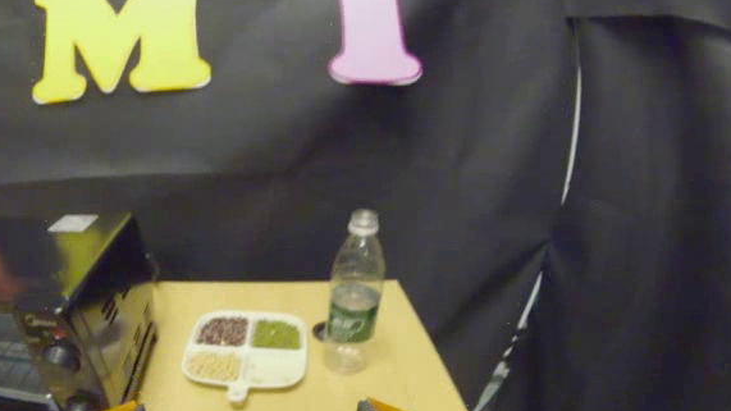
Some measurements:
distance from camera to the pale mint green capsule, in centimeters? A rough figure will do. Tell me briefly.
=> No pale mint green capsule in view, so I can't say.
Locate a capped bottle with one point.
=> (355,295)
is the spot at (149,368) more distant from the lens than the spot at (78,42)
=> No
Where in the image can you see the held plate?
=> The camera can't see the held plate from here.
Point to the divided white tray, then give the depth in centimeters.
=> (247,348), 49 cm
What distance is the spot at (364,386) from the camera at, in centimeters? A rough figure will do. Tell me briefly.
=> The spot at (364,386) appears at a camera distance of 46 cm.
